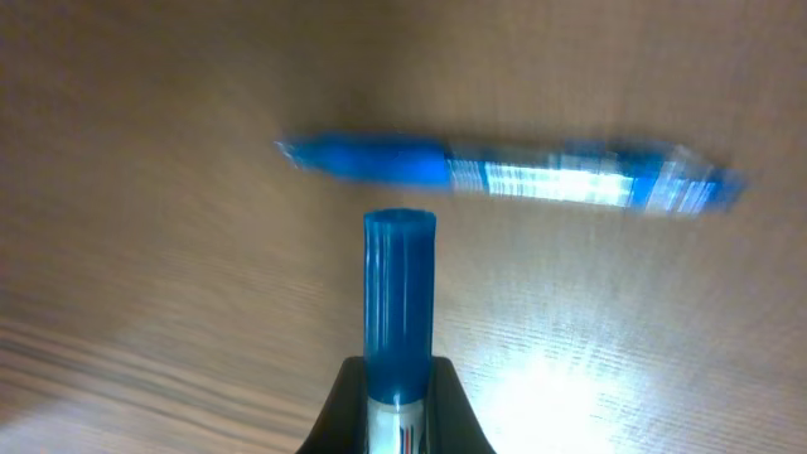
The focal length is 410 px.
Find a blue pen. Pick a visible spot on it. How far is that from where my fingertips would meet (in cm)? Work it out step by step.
Where the fingertips would meet: pixel (399, 376), depth ≈ 9.5 cm
Blue pen: pixel (639, 175), depth ≈ 12.0 cm
Forward = object depth - fingertip depth = 12.0 - 9.5 = 2.5 cm
Right of the fingertips ≈ 7.1 cm
Down from the fingertips ≈ -5.0 cm
Distance = √(forward² + right² + down²) = √(2.5² + 7.1² + (-5.0)²) = 9.0 cm
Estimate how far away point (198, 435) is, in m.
0.179
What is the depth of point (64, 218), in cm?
15.7
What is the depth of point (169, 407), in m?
0.177
